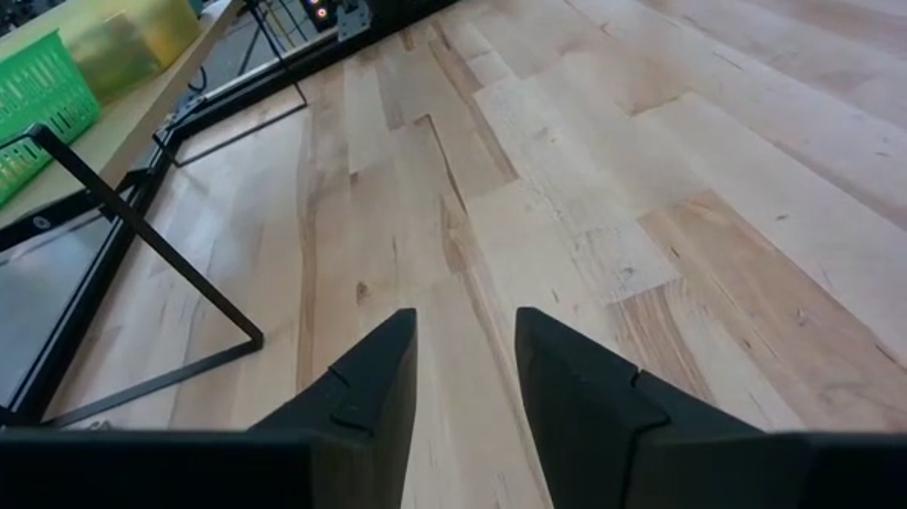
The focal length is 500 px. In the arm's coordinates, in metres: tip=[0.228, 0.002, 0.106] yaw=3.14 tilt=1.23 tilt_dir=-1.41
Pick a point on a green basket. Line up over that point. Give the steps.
Green basket: pixel (31, 90)
Going straight down, the gripper lands: below the picture
Gap right in the picture ≈ -0.218 m
Gap up in the picture ≈ 0.185 m
Picture right, in the arm's axes = (cos(yaw), sin(yaw)) = (cos(3.14), sin(3.14)) = (-1.000, 0.002)
Picture up, in the arm's axes = (-sin(yaw), cos(yaw)) = (-0.002, -1.000)
Move = gap right × picture right + gap up × picture up = -0.218 × (-1.000, 0.002) + 0.185 × (-0.002, -1.000) = (0.218, -0.185) m
Target = tip + move = (0.228, 0.002) + (0.218, -0.185) = (0.446, -0.183) m
Length of the move = √(0.218² + (-0.185)²) = 0.286 m
Already lined up (within 0.02 m)? 0.286 ≥ 0.02, so no
